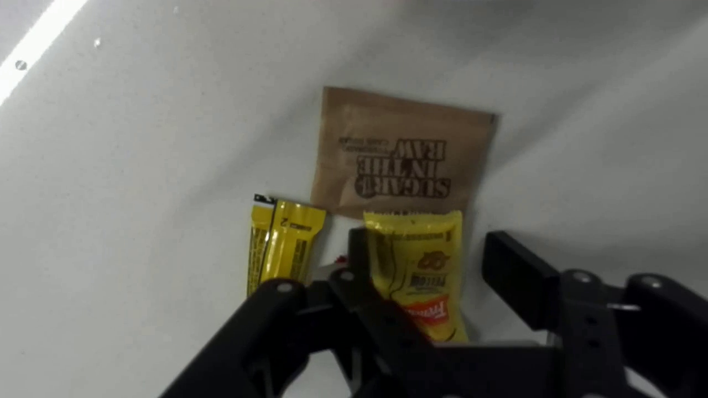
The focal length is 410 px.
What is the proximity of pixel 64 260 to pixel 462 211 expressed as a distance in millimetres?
180

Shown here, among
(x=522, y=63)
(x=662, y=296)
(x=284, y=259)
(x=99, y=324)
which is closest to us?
(x=662, y=296)

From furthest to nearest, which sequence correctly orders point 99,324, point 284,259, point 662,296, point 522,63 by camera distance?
point 99,324 > point 284,259 > point 522,63 > point 662,296

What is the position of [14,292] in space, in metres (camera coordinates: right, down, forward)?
(-0.164, 0.044, 0.195)

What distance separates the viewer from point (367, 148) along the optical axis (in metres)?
0.16

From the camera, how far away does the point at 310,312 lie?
4.52 inches

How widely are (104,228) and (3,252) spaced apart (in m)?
0.05

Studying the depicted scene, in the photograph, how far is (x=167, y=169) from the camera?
0.17 meters

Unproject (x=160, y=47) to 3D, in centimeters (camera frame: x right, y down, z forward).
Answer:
(-7.4, -5.8, 15.3)

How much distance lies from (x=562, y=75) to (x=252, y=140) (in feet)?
0.39

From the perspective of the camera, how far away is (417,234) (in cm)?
15.3

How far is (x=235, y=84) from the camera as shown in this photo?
0.510ft

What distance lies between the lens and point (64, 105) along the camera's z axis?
0.536 ft

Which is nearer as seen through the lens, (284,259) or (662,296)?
(662,296)

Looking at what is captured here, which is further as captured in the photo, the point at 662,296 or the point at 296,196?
the point at 296,196

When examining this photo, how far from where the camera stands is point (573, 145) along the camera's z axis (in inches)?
6.06

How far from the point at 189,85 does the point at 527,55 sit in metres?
0.13

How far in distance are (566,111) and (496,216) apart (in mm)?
47

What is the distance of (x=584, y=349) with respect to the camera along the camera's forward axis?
84mm

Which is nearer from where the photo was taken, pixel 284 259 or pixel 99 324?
pixel 284 259

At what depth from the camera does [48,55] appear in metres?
0.16

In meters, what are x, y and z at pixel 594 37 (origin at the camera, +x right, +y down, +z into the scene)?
(0.083, -0.057, 0.141)

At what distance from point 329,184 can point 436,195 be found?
0.04 metres
